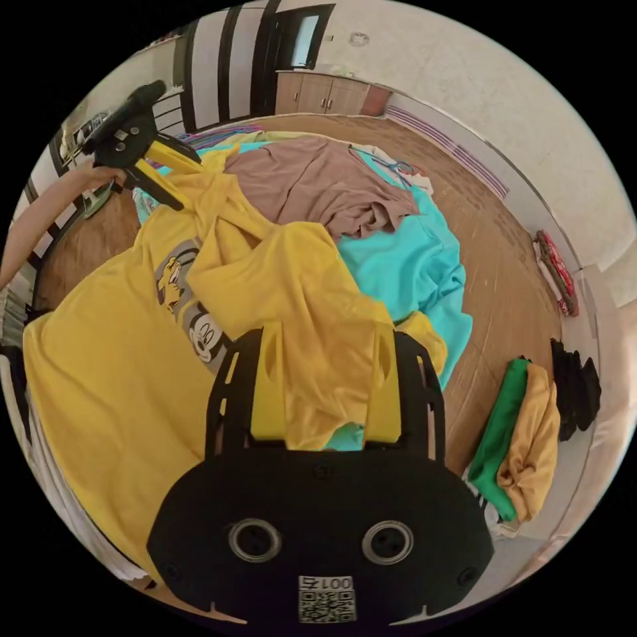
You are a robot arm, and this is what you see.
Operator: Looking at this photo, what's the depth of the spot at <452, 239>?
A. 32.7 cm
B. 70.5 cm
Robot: A
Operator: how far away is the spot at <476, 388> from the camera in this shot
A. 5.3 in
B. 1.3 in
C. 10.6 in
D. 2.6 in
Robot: C
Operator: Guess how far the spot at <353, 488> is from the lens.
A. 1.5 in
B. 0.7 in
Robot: A
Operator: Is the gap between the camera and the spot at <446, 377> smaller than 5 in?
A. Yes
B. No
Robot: B
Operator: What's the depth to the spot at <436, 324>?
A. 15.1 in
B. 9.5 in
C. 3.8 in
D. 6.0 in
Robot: B
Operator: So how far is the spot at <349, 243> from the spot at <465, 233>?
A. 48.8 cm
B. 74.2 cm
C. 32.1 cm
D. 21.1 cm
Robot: A
